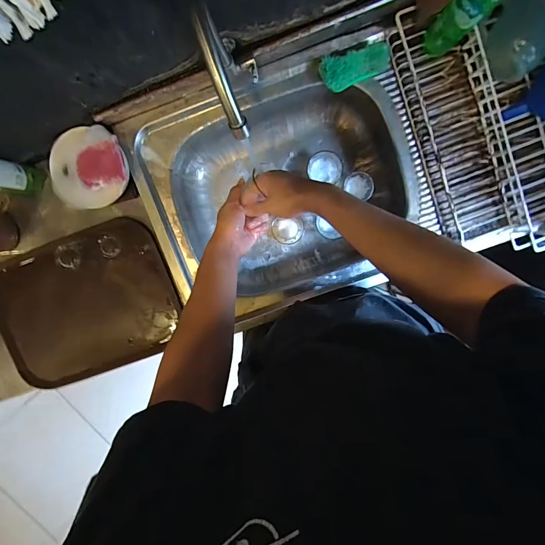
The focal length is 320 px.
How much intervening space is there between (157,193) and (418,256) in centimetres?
52.1

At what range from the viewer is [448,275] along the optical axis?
1.113 ft

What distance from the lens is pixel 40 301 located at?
2.570ft

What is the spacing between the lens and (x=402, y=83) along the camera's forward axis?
0.617 metres

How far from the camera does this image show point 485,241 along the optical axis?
680 mm

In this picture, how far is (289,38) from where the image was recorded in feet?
1.814

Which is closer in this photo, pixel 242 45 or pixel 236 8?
pixel 236 8

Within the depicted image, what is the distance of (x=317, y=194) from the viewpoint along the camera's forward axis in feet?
1.443

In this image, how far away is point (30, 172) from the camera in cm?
65.5

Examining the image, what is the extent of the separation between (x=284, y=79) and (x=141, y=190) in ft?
1.178

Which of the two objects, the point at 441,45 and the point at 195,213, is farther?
the point at 195,213

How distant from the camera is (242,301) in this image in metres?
0.699

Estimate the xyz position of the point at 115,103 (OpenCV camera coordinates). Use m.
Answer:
(-0.276, -0.296, 0.566)

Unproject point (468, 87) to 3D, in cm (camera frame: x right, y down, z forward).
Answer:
(36.9, -34.8, 60.7)

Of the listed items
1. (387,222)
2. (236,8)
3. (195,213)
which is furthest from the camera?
(195,213)

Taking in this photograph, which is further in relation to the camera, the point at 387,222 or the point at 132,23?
the point at 132,23

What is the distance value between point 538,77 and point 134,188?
78.8cm

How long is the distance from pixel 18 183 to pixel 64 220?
0.341ft

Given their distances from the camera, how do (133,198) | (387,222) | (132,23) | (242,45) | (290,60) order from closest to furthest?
(387,222)
(132,23)
(242,45)
(290,60)
(133,198)

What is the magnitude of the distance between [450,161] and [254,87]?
0.406 metres

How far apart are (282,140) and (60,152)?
1.502ft

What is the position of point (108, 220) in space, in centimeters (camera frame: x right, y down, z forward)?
(-34.7, -10.9, 68.2)

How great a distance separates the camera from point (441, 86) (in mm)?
609
